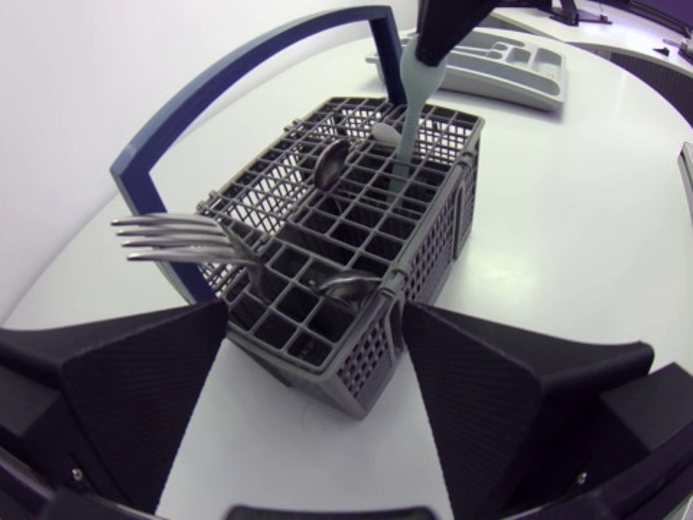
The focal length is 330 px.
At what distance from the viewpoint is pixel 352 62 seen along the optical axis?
66.1cm

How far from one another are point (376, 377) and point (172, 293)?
25.5 centimetres

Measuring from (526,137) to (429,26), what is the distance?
340mm

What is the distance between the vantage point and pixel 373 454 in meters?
0.203

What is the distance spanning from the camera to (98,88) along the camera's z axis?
1.355 ft

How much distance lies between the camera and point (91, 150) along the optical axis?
0.454 metres

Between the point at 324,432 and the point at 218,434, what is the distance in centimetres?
8.9

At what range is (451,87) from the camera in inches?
18.87

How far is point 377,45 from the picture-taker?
0.669 feet

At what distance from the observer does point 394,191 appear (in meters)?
0.193

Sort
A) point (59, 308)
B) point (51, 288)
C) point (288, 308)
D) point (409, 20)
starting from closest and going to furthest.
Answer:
point (288, 308) → point (59, 308) → point (51, 288) → point (409, 20)

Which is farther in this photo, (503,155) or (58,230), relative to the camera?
(58,230)

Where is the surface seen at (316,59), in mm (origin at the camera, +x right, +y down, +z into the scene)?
(-72, -515, 731)

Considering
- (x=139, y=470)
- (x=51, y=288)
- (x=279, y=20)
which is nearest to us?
(x=139, y=470)

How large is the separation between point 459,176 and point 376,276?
8.6 cm

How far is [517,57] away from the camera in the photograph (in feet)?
1.665

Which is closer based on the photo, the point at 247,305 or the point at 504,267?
the point at 247,305

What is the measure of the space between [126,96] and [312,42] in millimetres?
545

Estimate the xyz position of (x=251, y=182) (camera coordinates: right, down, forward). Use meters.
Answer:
(-0.066, -0.054, 0.219)

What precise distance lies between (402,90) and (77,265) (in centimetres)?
54.5

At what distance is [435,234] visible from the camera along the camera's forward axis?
188 millimetres

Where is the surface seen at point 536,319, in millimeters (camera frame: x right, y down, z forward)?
(157, 52, 235)

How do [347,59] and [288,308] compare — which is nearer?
[288,308]
